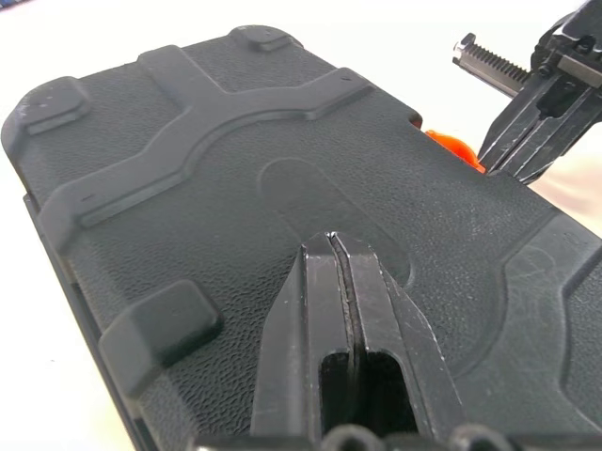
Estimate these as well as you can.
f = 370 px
In this image, the depth of the spot at x=404, y=208 is roughly 0.125m.
From where the picture was taken, the lid located at x=281, y=189 is about 0.126m away.
The additional distance from the camera to the spot at x=445, y=194, beyond the spot at x=253, y=272, is 0.023m.
The spot at x=346, y=214 is at a depth of 0.122m.
